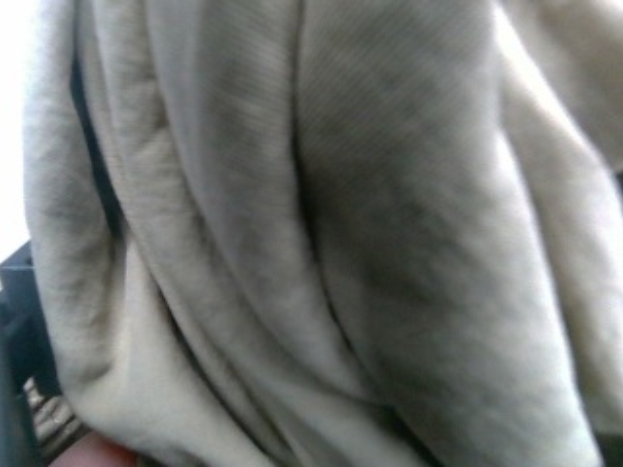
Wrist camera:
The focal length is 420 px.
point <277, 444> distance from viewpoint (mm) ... 65
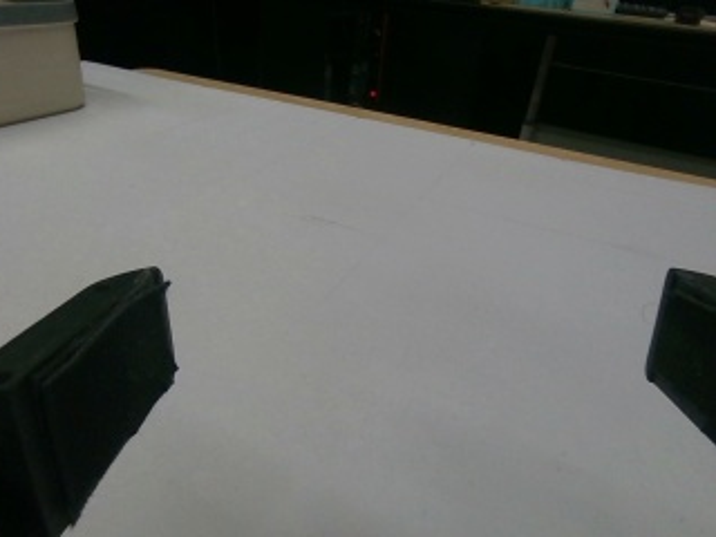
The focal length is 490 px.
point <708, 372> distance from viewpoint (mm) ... 72
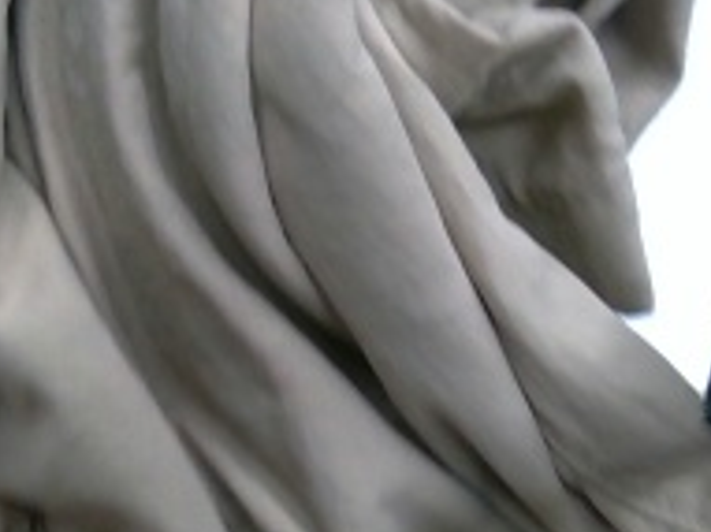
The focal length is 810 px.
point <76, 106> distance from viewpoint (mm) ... 112
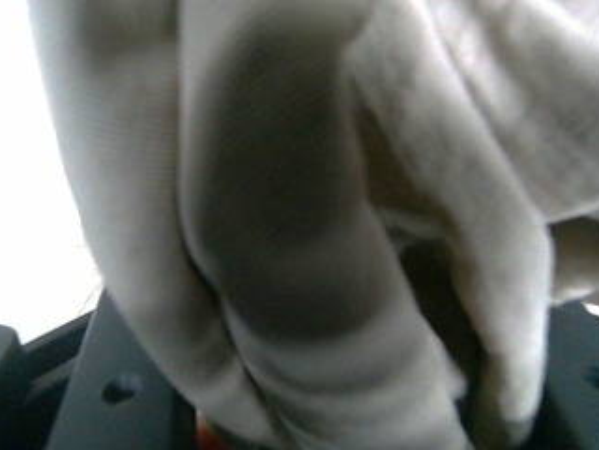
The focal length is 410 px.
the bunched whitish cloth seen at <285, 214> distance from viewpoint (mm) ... 52
